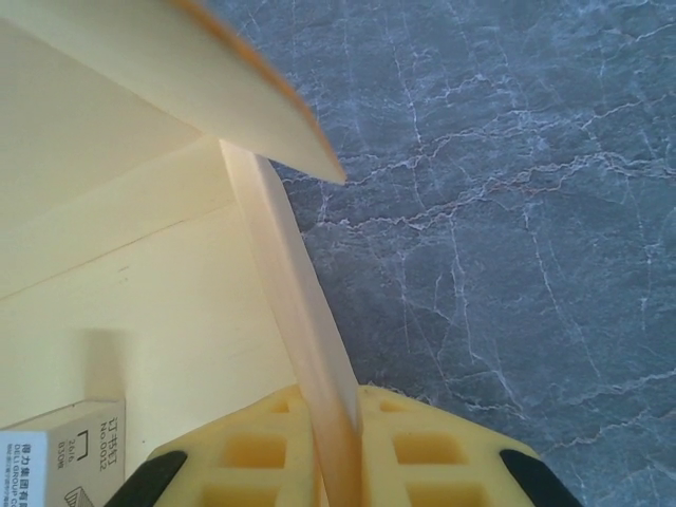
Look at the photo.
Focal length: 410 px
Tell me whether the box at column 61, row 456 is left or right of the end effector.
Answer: Left.
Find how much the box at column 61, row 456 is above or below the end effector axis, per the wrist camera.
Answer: Down by 20 mm.
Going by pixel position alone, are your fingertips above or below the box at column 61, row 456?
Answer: Above.
